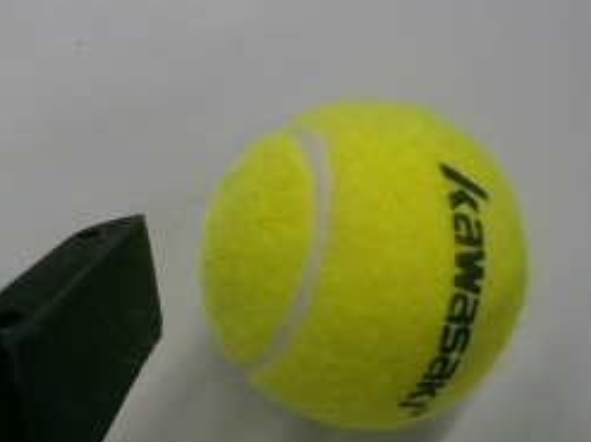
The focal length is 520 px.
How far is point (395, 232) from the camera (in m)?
0.078
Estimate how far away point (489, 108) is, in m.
0.176
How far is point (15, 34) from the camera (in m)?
0.160
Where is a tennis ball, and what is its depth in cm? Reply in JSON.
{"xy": [364, 247], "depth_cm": 7.8}
